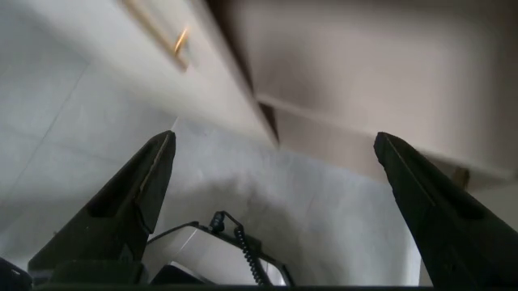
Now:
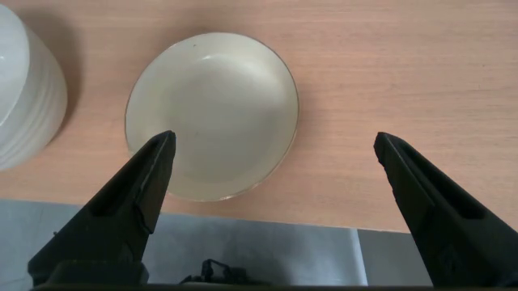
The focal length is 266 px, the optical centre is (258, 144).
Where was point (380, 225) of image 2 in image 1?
out of view
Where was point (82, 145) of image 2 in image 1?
out of view
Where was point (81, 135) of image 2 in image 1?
out of view
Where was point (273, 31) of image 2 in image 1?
out of view
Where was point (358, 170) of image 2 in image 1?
out of view
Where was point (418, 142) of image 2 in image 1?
out of view
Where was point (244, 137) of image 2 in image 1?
out of view
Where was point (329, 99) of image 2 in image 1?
out of view
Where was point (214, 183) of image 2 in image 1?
out of view
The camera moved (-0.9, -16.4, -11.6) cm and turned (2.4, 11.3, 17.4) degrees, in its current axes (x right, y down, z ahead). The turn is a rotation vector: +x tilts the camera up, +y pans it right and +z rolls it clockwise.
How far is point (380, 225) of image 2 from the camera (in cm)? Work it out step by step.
In image 1: out of view, so can't triangulate
Depth ~ 18.5 cm
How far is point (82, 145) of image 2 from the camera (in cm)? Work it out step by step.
In image 1: out of view, so can't triangulate
Depth ~ 23.0 cm
